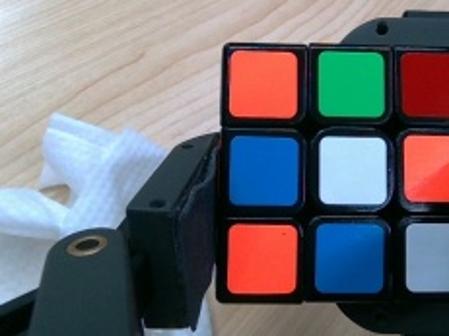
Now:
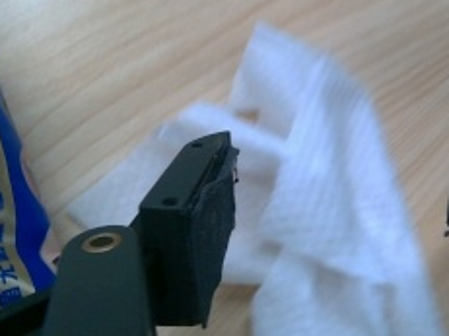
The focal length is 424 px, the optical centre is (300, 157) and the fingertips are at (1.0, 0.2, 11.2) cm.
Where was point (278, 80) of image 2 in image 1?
[73, 160]
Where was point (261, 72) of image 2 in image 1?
[59, 154]
